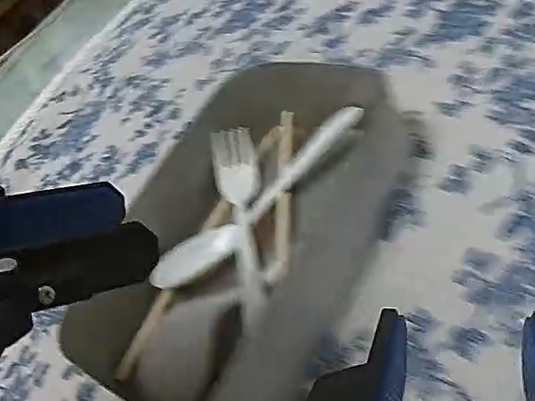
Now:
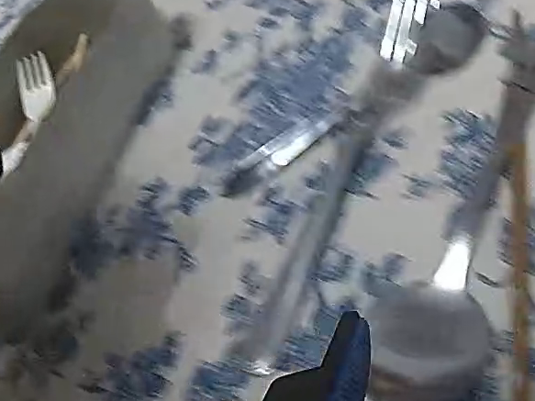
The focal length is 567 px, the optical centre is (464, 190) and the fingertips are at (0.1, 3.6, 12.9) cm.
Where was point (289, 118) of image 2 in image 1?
out of view
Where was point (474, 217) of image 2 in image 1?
out of view
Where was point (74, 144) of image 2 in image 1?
[329, 262]
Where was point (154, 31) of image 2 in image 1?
[393, 134]
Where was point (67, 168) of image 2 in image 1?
[318, 289]
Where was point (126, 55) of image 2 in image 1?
[370, 161]
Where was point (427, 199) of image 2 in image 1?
out of view
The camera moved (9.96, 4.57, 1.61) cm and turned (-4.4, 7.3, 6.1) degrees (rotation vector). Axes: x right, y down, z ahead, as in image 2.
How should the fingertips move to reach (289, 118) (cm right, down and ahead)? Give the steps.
Match in image 1: out of view, so can't triangulate
Estimated depth ~ 25.3 cm
Right of the camera ~ -8.1 cm
Down from the camera ~ -3.3 cm
From the fingertips = (right, down, depth) - fingertips = (-8.1, -3.3, 25.3) - (0.1, 3.6, 12.9) = (-8.2, -6.9, 12.4) cm
Between the fingers? no
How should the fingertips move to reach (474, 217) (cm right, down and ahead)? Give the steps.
Match in image 1: out of view, so can't triangulate
Estimated depth ~ 20.8 cm
Right of the camera = (x - centre x) * depth / focal length = (474 - 464) * 20.8 / 567 = 0.4 cm
Down from the camera = (y - centre y) * depth / focal length = (217 - 190) * 20.8 / 567 = 1.0 cm
From the fingertips = (right, down, depth) - fingertips = (0.4, 1.0, 20.8) - (0.1, 3.6, 12.9) = (0.3, -2.6, 7.9) cm
Between the fingers? no
